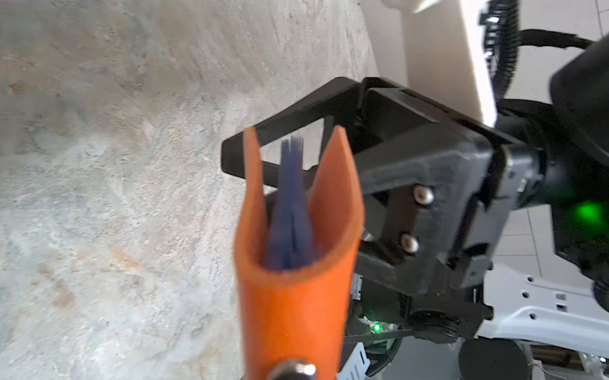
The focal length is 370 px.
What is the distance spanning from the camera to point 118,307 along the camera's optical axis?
256mm

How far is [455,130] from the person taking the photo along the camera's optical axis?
141 mm

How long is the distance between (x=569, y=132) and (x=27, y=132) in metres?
0.296

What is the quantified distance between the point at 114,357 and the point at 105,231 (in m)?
0.078

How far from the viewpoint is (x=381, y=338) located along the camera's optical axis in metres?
0.471

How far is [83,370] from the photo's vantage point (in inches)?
9.28

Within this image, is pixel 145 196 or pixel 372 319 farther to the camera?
pixel 372 319

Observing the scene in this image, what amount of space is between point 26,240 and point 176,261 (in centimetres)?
10.4

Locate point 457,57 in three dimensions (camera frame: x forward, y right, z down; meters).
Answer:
(0.147, 0.060, -0.049)

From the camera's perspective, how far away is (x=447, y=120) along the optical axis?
0.150 m

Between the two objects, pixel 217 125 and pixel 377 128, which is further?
pixel 217 125

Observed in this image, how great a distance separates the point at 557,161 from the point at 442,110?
0.072 meters

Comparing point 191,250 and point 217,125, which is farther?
point 217,125

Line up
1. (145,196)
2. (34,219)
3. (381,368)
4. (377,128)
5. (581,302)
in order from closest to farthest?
(377,128) < (34,219) < (145,196) < (581,302) < (381,368)

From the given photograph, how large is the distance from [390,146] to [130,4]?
9.86 inches

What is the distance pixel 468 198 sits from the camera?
0.153m

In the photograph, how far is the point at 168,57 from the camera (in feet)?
0.993

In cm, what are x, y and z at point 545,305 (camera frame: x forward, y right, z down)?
(36.9, 22.7, 10.0)

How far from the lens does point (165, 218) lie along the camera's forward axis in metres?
0.289

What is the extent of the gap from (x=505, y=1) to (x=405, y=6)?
3.8 cm

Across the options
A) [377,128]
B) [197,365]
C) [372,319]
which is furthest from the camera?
[372,319]

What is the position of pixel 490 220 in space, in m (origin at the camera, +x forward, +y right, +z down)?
(0.157, 0.076, 0.011)

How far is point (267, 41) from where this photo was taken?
0.408 metres
